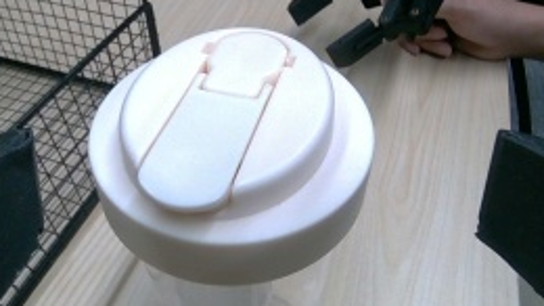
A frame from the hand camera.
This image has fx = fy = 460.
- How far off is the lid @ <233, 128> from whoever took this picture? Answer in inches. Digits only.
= 4.7
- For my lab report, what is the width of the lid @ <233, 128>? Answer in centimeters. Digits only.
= 8.1
